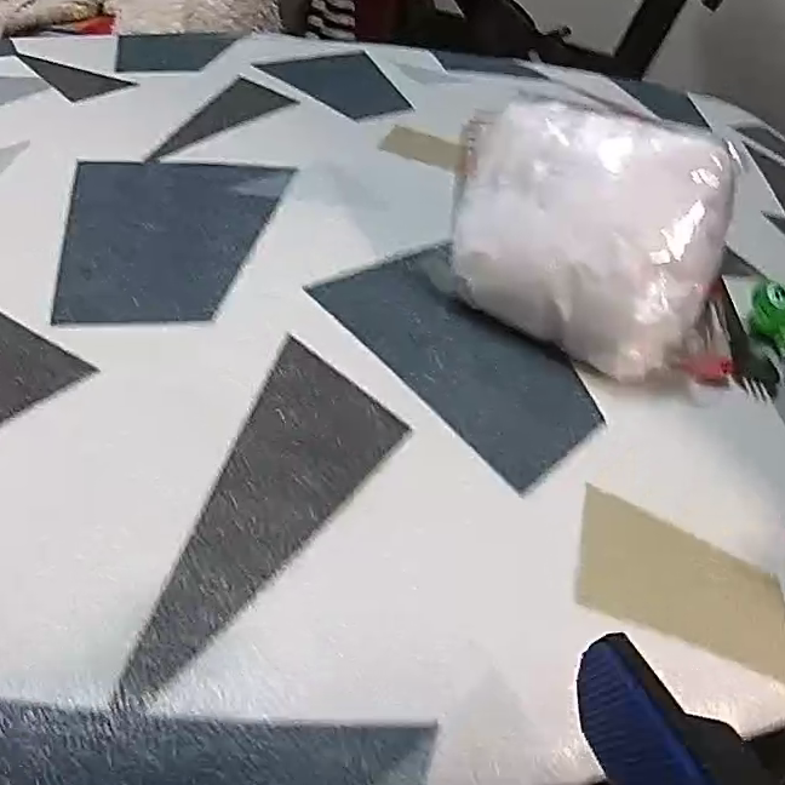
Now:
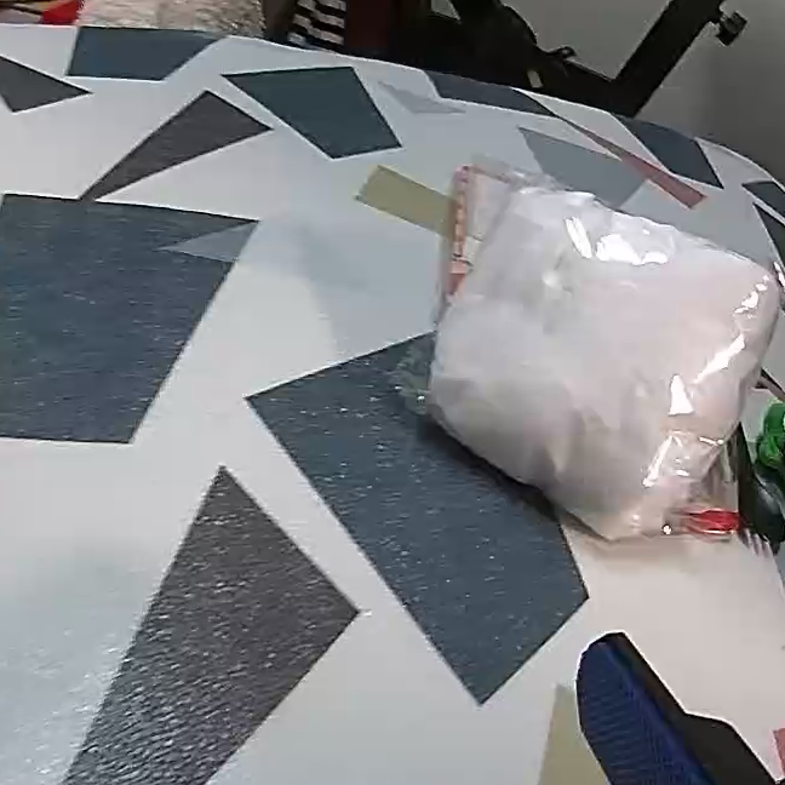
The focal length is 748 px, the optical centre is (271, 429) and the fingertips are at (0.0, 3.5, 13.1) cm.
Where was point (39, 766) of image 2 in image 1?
[154, 552]
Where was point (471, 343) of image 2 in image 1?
[481, 223]
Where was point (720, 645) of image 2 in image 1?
[726, 465]
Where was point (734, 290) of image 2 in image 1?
[692, 161]
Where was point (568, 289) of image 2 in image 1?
[554, 173]
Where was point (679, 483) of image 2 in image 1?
[669, 321]
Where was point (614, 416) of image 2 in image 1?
[603, 265]
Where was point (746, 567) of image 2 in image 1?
[746, 406]
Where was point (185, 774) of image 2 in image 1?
[278, 553]
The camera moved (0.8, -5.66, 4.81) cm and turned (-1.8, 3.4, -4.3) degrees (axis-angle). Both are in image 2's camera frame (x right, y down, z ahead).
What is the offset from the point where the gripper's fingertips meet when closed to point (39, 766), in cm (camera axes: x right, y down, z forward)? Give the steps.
Match in image 1: (154, 552)
Lens distortion: too large to triangulate
Estimated depth ≈ 16.2 cm
Right of the camera ≈ -5.6 cm
Down from the camera ≈ 8.2 cm
Offset = (right, down, depth) - fingertips = (-5.6, 8.2, 16.2) - (0.0, 3.5, 13.1) = (-5.6, 4.7, 3.1) cm
Between the fingers? no
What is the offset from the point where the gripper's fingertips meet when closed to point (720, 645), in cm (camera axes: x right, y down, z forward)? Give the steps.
Match in image 1: (726, 465)
Lens distortion: too large to triangulate
Estimated depth ≈ 21.6 cm
Right of the camera ≈ 15.4 cm
Down from the camera ≈ 7.4 cm
Offset = (right, down, depth) - fingertips = (15.4, 7.4, 21.6) - (0.0, 3.5, 13.1) = (15.4, 3.9, 8.5) cm
Between the fingers? no
